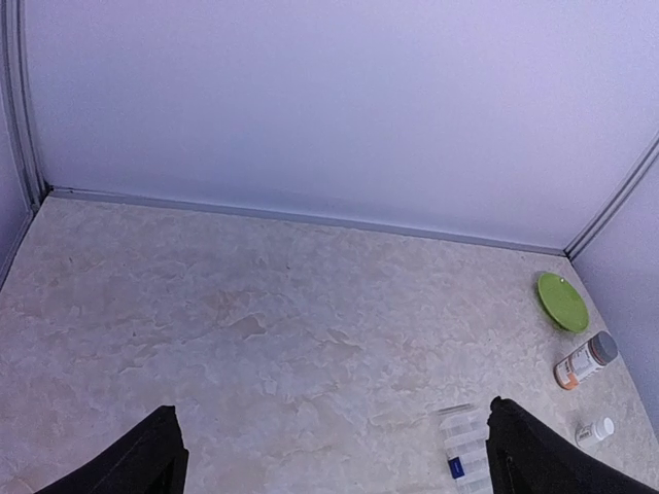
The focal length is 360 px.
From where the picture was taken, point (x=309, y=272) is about 0.509 m away.
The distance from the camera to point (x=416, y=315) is 0.512 m.
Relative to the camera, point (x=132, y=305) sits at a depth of 0.385 m.
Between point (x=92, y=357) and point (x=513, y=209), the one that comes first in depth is point (x=92, y=357).
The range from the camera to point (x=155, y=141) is 0.468 m.
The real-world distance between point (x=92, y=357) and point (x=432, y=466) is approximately 0.401 m.
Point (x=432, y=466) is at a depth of 0.357 m.
